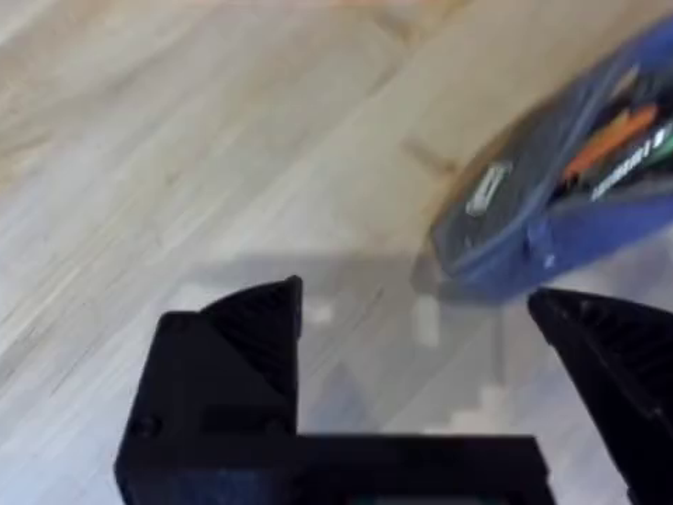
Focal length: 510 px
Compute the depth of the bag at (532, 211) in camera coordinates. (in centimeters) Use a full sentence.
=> The camera sees the bag at (532, 211) at a depth of 30.1 centimeters.
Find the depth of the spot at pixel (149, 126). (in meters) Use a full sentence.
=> The spot at pixel (149, 126) has a depth from the camera of 0.378 meters.
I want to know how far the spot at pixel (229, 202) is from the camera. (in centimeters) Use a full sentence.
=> The camera sees the spot at pixel (229, 202) at a depth of 37.3 centimeters.
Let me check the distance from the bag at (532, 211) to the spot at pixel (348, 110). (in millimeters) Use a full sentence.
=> The vector from the bag at (532, 211) to the spot at pixel (348, 110) has a length of 159 millimeters.
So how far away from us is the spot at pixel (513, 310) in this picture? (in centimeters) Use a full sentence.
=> Seen from the camera, the spot at pixel (513, 310) lies at a depth of 37.4 centimeters.
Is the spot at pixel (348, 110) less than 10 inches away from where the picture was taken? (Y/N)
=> N.
